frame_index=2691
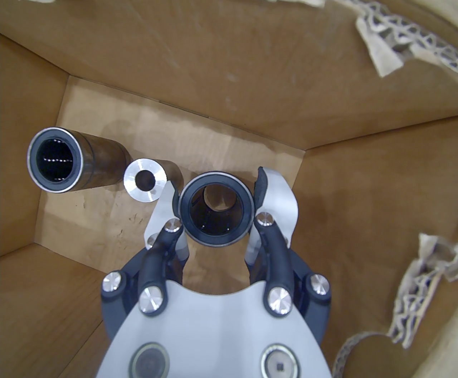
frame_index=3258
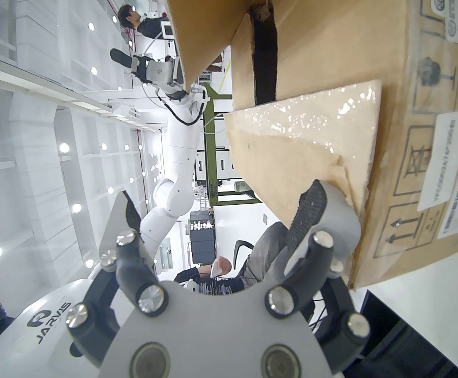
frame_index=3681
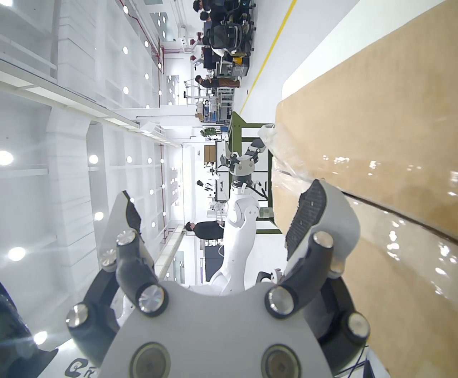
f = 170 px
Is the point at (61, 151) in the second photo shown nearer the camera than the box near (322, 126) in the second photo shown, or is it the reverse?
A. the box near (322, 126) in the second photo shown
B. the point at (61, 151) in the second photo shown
A.
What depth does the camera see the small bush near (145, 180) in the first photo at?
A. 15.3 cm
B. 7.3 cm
A.
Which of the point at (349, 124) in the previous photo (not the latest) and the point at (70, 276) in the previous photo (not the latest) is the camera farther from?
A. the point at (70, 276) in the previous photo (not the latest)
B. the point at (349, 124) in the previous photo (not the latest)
A.
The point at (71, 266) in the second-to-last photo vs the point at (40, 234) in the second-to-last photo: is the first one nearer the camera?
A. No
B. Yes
A.
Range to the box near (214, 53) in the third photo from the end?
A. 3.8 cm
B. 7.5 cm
B.
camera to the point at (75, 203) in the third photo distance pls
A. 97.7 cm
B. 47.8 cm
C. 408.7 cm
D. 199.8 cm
C.
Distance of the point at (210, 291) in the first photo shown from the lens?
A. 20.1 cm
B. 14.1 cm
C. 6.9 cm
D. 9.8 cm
A.
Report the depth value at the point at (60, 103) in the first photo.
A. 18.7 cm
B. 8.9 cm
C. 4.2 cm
A.
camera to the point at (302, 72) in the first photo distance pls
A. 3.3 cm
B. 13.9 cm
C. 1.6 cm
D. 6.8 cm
D.
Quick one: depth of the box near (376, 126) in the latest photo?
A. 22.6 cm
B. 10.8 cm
B.
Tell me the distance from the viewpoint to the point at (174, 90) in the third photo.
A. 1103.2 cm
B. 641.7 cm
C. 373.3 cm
B.
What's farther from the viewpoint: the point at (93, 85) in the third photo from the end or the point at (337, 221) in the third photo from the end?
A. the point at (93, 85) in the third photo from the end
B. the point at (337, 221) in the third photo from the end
A.
